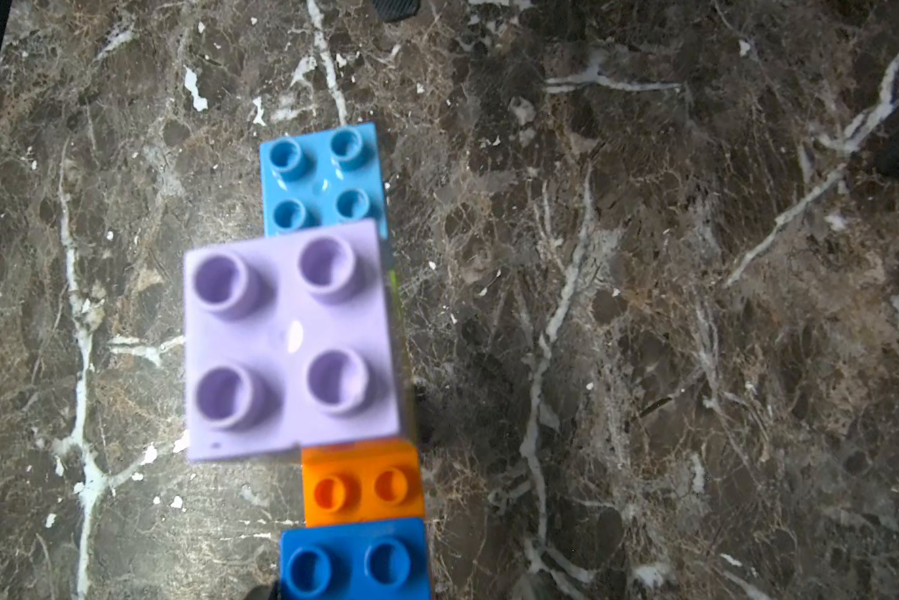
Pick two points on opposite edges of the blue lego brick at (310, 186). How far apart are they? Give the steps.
Physical size ≈ 2.8 cm
Opposite edges: (262, 191), (383, 181)
Size in the image = sqrt((383 - 262)^2 + (191 - 181)^2) = 121 px
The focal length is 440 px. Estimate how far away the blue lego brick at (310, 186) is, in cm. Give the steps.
Distance from the camera = focal length * physical size / size in the image = 440 * 2.8 / 121 = 10.2 cm
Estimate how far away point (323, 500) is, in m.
0.09
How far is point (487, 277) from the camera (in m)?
0.23
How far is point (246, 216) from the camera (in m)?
0.25
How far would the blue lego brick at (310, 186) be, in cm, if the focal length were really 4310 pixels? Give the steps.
Distance from the camera = focal length * physical size / size in the image = 4310 * 2.8 / 121 = 99.7 cm
